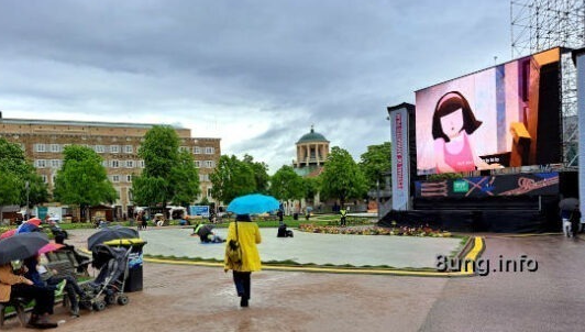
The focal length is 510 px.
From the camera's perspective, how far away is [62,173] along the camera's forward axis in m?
75.3

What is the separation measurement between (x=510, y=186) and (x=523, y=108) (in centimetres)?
479

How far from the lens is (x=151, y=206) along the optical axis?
6951cm

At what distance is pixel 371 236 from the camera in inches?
1092

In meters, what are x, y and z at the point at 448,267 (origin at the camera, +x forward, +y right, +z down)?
(13.99, 4.26, 2.78)

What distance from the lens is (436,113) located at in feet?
124

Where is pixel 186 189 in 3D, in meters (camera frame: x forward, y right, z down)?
(69.03, -14.56, 3.24)

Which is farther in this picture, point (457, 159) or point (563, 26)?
point (563, 26)

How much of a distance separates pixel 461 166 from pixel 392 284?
84.1 ft

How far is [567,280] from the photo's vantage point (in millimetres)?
11852

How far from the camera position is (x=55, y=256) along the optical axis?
1257cm

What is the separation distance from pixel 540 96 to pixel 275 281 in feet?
79.1

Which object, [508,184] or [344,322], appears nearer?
[344,322]

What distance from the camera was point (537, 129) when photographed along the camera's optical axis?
30236 millimetres

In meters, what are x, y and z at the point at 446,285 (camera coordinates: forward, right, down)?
(11.38, 3.44, 2.66)

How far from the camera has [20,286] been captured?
27.4 feet

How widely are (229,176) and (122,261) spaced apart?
6573 centimetres

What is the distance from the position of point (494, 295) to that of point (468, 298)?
25.2 inches

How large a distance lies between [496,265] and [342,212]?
85.1 ft

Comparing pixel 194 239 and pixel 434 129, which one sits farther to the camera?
pixel 434 129

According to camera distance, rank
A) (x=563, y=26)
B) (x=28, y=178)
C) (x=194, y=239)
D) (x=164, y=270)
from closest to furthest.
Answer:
1. (x=164, y=270)
2. (x=194, y=239)
3. (x=563, y=26)
4. (x=28, y=178)

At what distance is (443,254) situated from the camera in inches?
711

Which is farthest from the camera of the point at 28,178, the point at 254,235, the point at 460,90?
the point at 28,178
